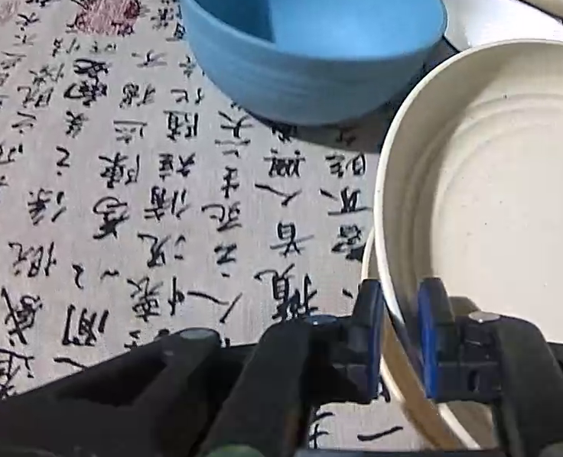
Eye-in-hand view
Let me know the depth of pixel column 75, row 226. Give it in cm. 26 cm
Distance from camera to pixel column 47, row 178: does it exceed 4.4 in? yes
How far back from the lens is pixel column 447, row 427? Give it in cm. 14 cm
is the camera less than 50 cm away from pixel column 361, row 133 yes
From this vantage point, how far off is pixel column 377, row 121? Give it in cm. 34 cm
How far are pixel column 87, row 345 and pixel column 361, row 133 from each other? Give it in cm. 20 cm
